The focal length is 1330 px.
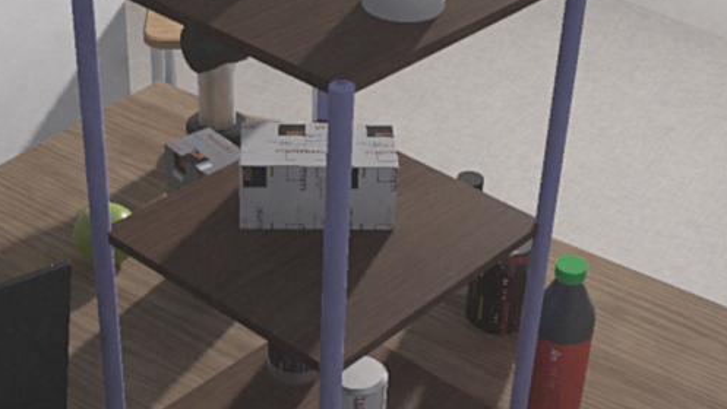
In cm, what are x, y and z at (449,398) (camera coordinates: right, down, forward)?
(8.6, 19.4, 132.5)

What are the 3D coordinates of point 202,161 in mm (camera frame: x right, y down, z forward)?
(-166, -45, 1378)

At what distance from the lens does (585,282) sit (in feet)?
4.973

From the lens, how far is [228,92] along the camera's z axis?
1.677 metres

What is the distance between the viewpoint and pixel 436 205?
46.56 inches

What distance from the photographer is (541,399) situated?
50.75 inches

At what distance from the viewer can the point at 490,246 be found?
3.716ft

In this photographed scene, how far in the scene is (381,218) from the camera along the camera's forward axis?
113.9cm

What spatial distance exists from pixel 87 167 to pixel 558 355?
1.559 feet

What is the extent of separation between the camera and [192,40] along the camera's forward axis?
5.354 ft

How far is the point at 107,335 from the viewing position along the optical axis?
1.182 m

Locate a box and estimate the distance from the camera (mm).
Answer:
[299,176], 1111 mm

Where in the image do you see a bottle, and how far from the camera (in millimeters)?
(562, 348), 1249 millimeters
